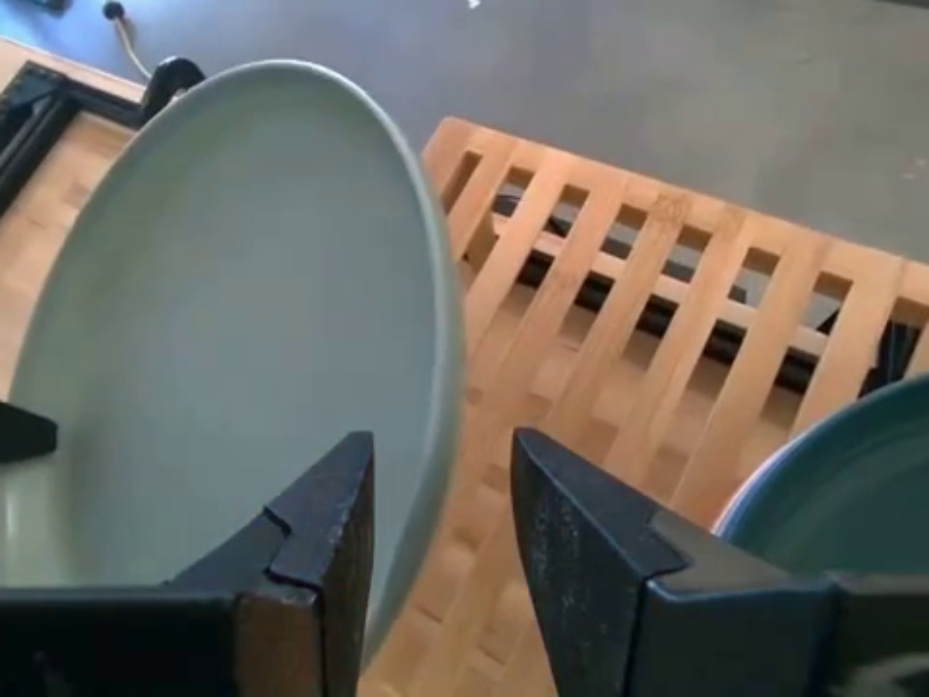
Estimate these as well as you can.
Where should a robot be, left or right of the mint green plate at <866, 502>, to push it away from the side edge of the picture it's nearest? right
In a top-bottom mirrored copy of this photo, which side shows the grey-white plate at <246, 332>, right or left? left
